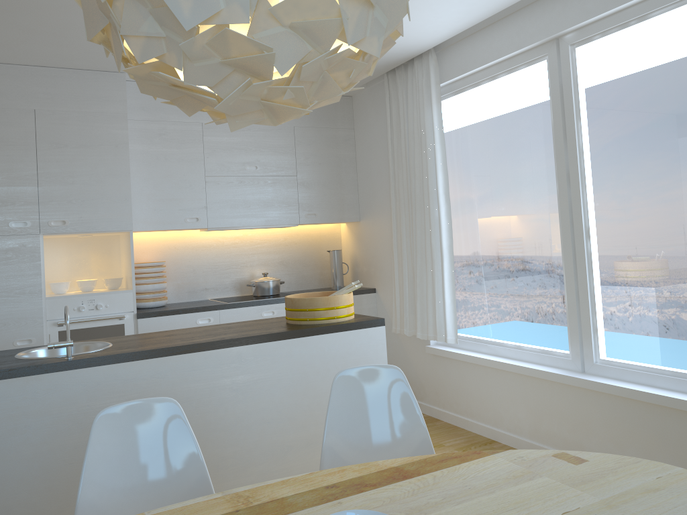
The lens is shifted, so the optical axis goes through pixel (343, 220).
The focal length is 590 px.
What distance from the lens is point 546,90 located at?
11.6 ft

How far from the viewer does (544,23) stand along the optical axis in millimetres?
3425

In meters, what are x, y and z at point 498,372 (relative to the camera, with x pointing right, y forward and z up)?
(1.01, 3.87, -0.99)

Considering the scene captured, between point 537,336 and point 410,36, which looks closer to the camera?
point 537,336

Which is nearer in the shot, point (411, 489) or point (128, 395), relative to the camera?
point (411, 489)

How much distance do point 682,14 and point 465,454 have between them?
234cm

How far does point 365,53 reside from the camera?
1.09 m

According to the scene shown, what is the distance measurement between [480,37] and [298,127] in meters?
1.85

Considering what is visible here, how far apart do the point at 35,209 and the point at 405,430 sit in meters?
3.07

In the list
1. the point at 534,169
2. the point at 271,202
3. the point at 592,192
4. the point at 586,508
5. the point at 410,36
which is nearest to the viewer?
the point at 586,508

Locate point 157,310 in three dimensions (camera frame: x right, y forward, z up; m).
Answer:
(-1.36, 4.37, -0.67)

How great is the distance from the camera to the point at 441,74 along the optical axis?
429 centimetres

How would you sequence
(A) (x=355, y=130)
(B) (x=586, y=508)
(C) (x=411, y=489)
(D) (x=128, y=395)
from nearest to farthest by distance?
(B) (x=586, y=508) < (C) (x=411, y=489) < (D) (x=128, y=395) < (A) (x=355, y=130)

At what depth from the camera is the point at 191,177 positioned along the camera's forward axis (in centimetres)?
471

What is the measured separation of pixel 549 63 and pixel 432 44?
930mm

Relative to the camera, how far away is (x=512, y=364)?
3.69 metres

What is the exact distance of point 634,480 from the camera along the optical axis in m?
1.47

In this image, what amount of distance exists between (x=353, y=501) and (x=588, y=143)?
254cm

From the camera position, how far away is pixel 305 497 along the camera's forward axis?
4.89 feet

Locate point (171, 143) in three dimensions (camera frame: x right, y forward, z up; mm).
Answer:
(-1349, 4655, 598)

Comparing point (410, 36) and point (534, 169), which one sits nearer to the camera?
point (534, 169)

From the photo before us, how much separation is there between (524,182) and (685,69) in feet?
3.75

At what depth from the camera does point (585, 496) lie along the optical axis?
1.40 metres
